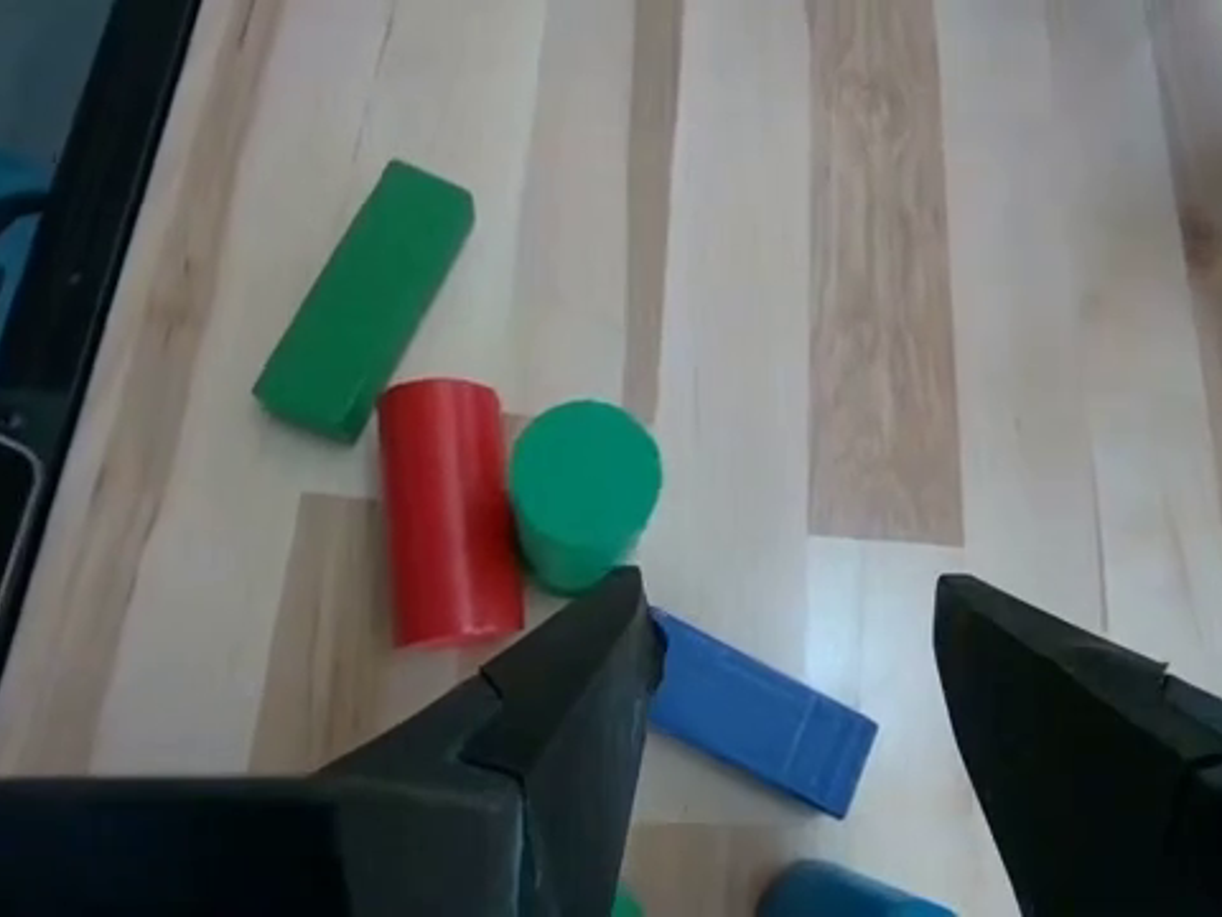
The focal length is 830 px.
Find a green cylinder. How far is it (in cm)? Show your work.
Location: (581, 492)
Opposite edges: (512, 510), (662, 479)
Apparent size = √((662 - 512)² + (510 - 479)²) = 153 px
Real size ≈ 2.9 cm
Distance = focal length × real size / apparent size = 830 × 2.9 / 153 = 15.7 cm
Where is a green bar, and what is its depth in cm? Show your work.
Location: (365, 301)
Opposite edges: (298, 426), (435, 176)
Apparent size = √((435 - 298)² + (426 - 176)²) = 285 px
Real size ≈ 7.5 cm
Distance = focal length × real size / apparent size = 830 × 7.5 / 285 = 21.8 cm
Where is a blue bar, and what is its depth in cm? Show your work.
Location: (759, 709)
Opposite edges: (723, 763), (771, 667)
Apparent size = √((771 - 723)² + (763 - 667)²) = 107 px
Real size ≈ 2.4 cm
Distance = focal length × real size / apparent size = 830 × 2.4 / 107 = 18.6 cm
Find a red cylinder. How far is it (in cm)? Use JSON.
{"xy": [444, 505], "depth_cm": 18.4}
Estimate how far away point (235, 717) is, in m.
0.187
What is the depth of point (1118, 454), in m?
0.253
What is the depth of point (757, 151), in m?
0.261
